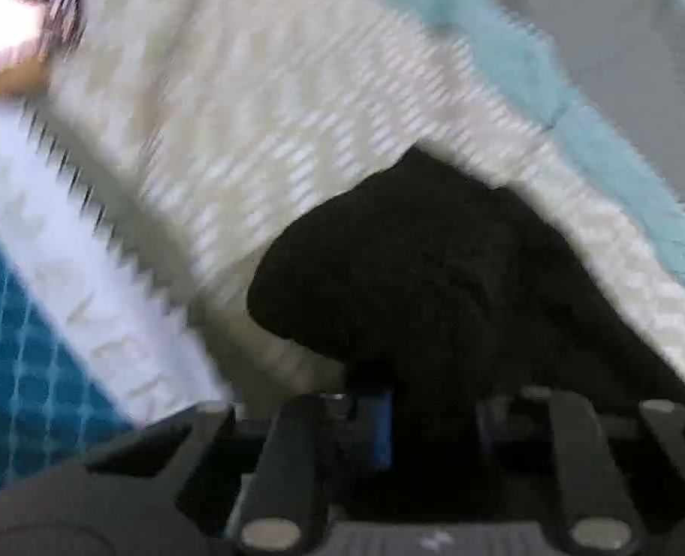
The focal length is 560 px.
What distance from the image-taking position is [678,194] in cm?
37.1

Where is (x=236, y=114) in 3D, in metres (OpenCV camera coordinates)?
(-0.046, -0.067, 0.226)

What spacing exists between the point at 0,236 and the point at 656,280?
1.093 ft

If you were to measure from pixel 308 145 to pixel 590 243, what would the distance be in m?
0.162

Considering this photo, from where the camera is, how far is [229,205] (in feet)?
0.657

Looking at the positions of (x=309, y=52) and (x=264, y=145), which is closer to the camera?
(x=264, y=145)

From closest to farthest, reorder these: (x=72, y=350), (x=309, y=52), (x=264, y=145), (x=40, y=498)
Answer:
(x=40, y=498) < (x=72, y=350) < (x=264, y=145) < (x=309, y=52)

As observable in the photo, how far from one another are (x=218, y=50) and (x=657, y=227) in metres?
0.294

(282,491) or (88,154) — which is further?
(88,154)

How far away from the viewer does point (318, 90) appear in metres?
0.257

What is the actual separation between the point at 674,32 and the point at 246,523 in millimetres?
558

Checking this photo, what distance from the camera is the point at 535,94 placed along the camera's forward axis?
1.117ft

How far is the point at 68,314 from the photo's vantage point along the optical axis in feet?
0.499

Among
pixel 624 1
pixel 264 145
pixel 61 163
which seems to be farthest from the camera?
pixel 624 1

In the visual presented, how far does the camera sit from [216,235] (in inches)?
7.53

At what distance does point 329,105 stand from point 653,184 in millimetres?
257

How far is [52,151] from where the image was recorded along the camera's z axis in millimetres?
181

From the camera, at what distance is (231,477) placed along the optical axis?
0.289 feet

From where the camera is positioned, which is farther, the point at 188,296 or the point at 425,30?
the point at 425,30

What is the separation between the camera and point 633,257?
298 millimetres

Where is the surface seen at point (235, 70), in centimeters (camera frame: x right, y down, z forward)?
(-5.1, -9.2, 23.9)

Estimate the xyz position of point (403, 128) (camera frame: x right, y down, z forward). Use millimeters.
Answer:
(29, -73, 265)

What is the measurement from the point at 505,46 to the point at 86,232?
0.998ft
